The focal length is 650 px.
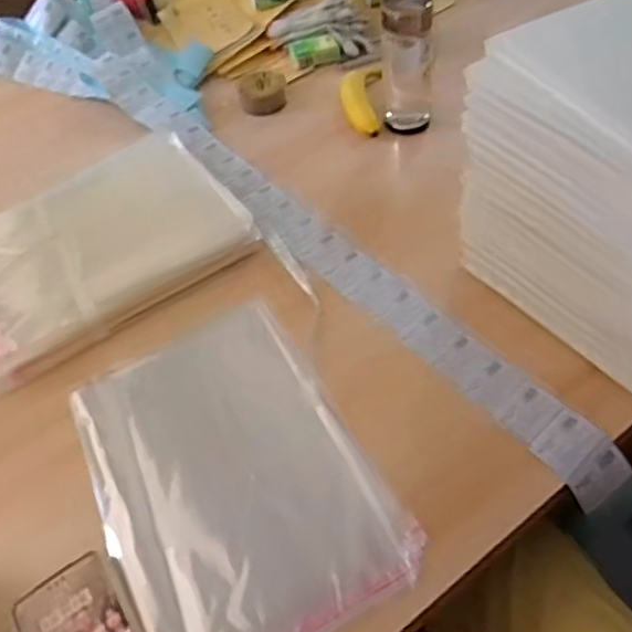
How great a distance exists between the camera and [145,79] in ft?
3.207

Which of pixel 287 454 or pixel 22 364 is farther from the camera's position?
pixel 22 364

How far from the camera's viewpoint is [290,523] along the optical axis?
0.596 m

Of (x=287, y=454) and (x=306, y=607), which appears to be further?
(x=287, y=454)

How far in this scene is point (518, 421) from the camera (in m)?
0.630

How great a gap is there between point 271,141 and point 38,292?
0.394 meters

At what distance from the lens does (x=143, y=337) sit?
0.738 metres

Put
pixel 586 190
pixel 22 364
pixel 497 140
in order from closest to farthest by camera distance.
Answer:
pixel 586 190 → pixel 497 140 → pixel 22 364

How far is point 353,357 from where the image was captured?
2.387ft

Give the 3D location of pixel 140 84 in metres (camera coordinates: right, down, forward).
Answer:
(-0.272, -0.360, 0.963)

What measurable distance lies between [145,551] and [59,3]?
0.963 meters

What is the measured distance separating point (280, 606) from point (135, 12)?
99.2cm

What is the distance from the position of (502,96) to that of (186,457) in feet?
1.448

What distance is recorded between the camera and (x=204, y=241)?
755 mm

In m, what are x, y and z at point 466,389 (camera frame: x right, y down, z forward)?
(0.147, 0.068, 0.661)

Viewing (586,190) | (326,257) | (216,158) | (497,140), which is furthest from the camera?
(216,158)

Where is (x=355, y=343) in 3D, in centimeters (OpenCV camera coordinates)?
(4.2, 2.6, 72.7)

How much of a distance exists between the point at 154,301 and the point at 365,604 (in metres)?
0.378

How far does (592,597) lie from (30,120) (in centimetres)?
100.3

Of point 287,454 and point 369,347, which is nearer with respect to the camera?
point 287,454

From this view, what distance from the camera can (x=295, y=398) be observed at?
2.135 ft

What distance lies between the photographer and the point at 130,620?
1.817 ft

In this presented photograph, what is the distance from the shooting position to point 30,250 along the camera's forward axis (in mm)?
746
